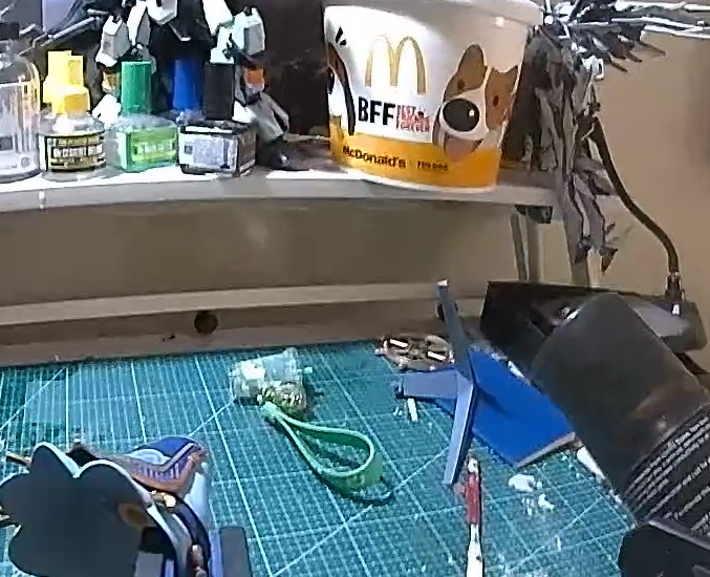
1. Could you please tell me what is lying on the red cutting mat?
The mat is green, not red; it holds assorted small items.
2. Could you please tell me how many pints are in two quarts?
Four pints
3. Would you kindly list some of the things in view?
Bucket, small bottles, shelf, cutting mat, green strap
4. How much distance separates the camera from the paper bucket seen at column 423, row 79 in mm?
419mm
5. Say the depth of the surface at column 259, row 339. [mm]
523mm
6. What's the camera depth reading for the point seen at column 499, row 409 in mm?
459mm
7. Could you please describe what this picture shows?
It shows a hobby workspace with a green gridded cutting mat holding assorted small items, and a shelf above it with small bottles and a McDonald's bucket.
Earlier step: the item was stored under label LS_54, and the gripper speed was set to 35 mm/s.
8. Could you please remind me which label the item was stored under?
LS_54
9. The red-white pen seen at column 474, row 574 nearer to the lens than the spray can seen at column 660, row 436? (yes/no)
no
